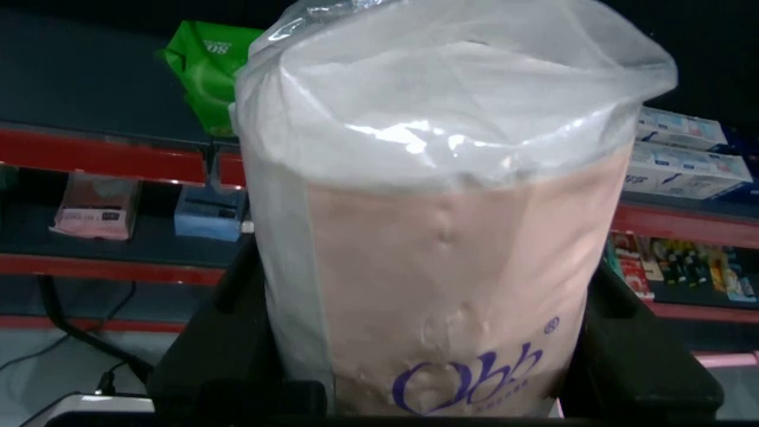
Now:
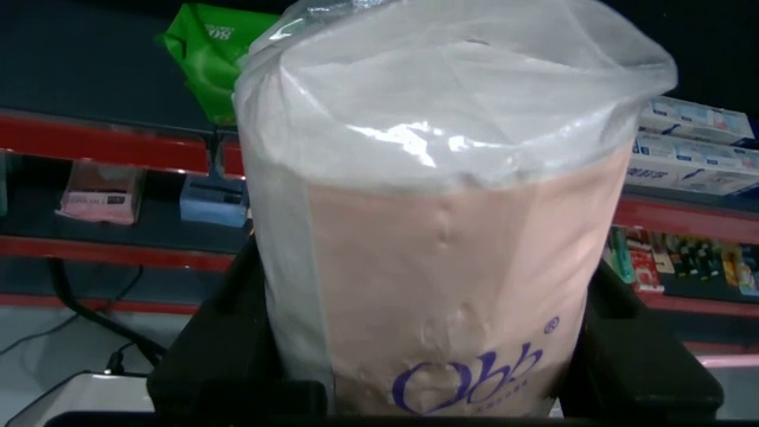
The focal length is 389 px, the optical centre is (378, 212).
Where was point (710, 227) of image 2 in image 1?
[692, 230]
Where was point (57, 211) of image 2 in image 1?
[51, 228]
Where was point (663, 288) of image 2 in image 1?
[653, 295]
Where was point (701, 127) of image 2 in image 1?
[677, 134]
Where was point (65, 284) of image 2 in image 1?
[56, 303]
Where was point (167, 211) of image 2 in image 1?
[162, 227]
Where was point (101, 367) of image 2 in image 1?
[91, 387]
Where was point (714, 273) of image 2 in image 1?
[702, 280]
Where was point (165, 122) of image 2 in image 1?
[162, 135]
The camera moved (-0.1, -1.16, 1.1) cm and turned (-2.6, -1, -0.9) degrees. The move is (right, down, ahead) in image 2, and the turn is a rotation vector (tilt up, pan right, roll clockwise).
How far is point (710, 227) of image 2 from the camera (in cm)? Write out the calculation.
Match in image 1: (692, 230)
Lens distortion: small
Without the rotation = (692, 230) rotated by (2.6, 1, 0.9) degrees = (703, 218)
Shift in y = 218 − 227 = -9 px, too small to triangulate
Estimated depth ≈ 48.9 cm
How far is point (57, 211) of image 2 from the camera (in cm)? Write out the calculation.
Match in image 1: (51, 228)
Lens distortion: small
Without the rotation = (51, 228) rotated by (2.6, 1, 0.9) degrees = (63, 205)
Shift in x = 63 − 57 = 6 px, too small to triangulate
Estimated depth ≈ 69.4 cm
